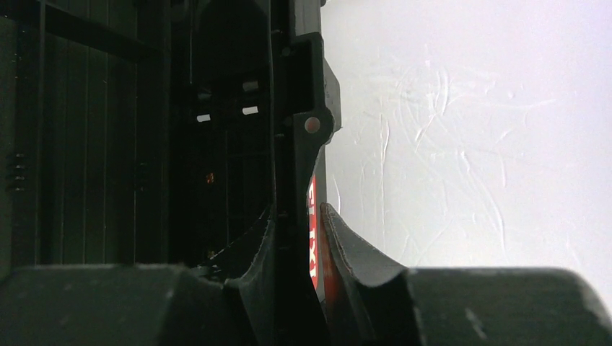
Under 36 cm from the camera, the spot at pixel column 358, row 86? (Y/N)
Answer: N
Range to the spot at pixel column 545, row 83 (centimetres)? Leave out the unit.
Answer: 35.3
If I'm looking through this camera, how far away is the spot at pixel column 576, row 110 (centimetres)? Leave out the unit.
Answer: 33.7
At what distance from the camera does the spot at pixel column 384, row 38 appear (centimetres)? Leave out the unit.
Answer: 46.0
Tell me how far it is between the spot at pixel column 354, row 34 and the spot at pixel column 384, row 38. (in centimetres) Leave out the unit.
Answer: 5.1
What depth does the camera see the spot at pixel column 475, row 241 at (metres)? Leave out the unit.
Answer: 0.379
